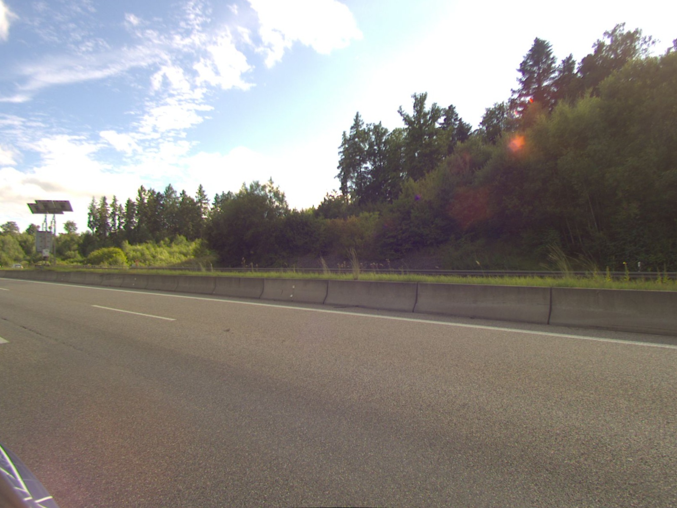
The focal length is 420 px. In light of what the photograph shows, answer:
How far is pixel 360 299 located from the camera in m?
13.0

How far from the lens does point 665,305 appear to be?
7949mm

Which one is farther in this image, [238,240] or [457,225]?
[238,240]

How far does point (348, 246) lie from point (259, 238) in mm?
15744

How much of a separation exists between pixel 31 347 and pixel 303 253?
4363cm

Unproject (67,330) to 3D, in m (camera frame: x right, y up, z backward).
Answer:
(-6.16, -1.69, -9.67)

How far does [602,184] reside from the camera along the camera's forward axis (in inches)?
1081

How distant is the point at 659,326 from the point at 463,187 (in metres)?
32.7

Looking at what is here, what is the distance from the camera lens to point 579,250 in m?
29.9

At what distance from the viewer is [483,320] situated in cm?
992

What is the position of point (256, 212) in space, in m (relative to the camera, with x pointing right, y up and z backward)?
(-10.14, 4.96, -52.22)

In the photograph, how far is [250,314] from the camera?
11.9 meters

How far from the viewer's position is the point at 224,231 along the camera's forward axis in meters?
56.6

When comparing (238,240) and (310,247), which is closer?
(310,247)

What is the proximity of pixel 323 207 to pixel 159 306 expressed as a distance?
65.4 metres

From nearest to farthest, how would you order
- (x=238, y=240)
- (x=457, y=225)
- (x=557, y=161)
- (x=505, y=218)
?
1. (x=557, y=161)
2. (x=505, y=218)
3. (x=457, y=225)
4. (x=238, y=240)

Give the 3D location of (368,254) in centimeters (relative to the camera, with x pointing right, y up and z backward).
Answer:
(317, -6, -4415)

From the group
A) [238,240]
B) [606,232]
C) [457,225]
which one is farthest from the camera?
[238,240]

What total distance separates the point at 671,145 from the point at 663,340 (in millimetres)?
23943

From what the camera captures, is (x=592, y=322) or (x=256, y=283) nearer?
(x=592, y=322)

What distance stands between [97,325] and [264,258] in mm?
44094

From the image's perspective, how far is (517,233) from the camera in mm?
36241

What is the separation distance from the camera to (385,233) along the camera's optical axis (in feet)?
133
